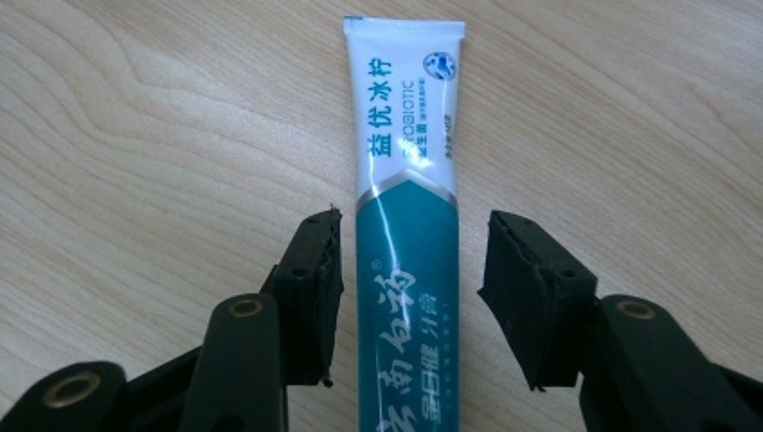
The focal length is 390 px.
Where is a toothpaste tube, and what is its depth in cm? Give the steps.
Position in the image: (403, 51)
Opposite edges: (357, 224), (457, 224)
Apparent size = 457 - 357 = 100 px
True size: about 3.3 cm
Distance = focal length * true size / apparent size = 390 * 3.3 / 100 = 12.9 cm
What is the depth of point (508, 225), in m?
0.089
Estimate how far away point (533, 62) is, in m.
0.154
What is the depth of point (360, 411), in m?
0.119
